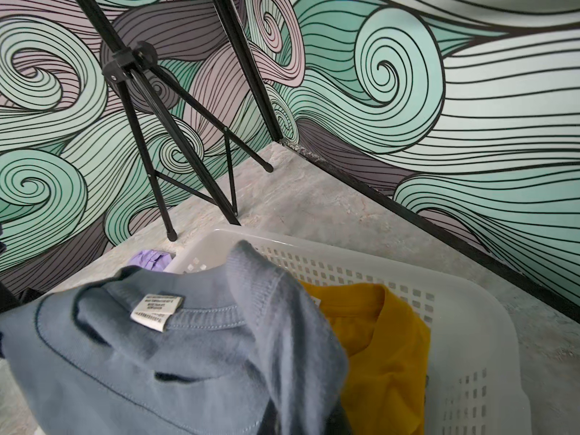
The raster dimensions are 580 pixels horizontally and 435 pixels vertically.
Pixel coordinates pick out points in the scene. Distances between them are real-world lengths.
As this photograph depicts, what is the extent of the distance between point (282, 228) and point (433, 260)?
256 mm

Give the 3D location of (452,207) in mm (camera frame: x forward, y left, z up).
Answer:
(334, -229, 13)

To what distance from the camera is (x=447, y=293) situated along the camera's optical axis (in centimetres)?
20.8

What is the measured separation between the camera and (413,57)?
10.58 inches

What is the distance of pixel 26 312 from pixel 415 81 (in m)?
0.409

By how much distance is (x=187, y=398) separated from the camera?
13.1cm

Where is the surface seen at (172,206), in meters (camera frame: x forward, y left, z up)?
(0.634, 0.298, 0.028)

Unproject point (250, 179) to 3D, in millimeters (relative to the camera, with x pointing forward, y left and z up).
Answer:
(612, 97, 88)

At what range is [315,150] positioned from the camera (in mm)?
570

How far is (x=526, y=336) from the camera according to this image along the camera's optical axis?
0.843ft

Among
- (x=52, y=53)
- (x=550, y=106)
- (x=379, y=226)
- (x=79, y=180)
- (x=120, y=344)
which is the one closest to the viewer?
(x=120, y=344)

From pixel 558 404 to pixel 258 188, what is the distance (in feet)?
1.757

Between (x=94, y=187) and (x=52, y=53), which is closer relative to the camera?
(x=52, y=53)

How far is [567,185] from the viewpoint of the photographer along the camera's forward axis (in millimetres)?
212

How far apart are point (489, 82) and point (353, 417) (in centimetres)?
29.5

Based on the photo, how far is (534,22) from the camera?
0.174m

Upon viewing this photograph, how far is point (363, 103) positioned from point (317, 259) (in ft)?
0.809

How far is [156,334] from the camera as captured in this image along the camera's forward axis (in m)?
0.141

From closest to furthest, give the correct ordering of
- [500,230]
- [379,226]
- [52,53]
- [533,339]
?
[533,339], [500,230], [379,226], [52,53]

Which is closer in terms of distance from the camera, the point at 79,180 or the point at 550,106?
the point at 550,106

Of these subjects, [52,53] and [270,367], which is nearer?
[270,367]

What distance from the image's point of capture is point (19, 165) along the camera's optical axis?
506 mm

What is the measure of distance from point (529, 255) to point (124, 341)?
1.322 feet
